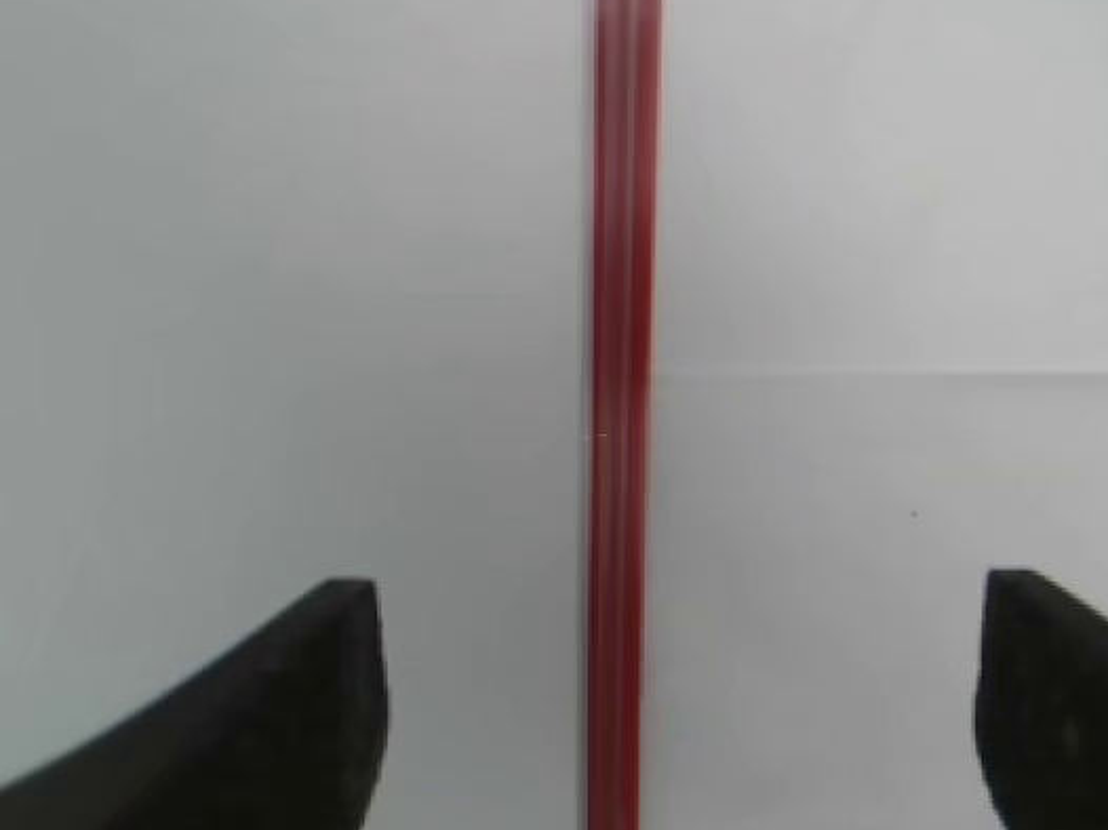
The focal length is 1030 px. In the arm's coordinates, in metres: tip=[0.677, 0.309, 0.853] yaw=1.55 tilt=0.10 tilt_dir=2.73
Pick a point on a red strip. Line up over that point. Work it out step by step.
Red strip: pixel (618, 460)
Where the gripper would land: (662, 451)
Offset right in the image: about -0.009 m
Offset up in the image: about -0.002 m
Image right, in the arm's axes = (cos(yaw), sin(yaw)) = (cos(1.55), sin(1.55)) = (0.021, 1.000)
Image up, in the arm's axes = (-sin(yaw), cos(yaw)) = (-1.000, 0.021)
Move = offset right * image right + offset up * image up = -0.009 * (0.021, 1.000) + (-0.002) * (-1.000, 0.021) = (0.002, -0.009) m
New position = tip + move = (0.677, 0.309) + (0.002, -0.009) = (0.679, 0.300) m
Distance to move = sqrt(0.002^2 + (-0.009)^2) = 0.009 m
Lined up before the move (within 0.02 m)? 0.009 < 0.02, so yes
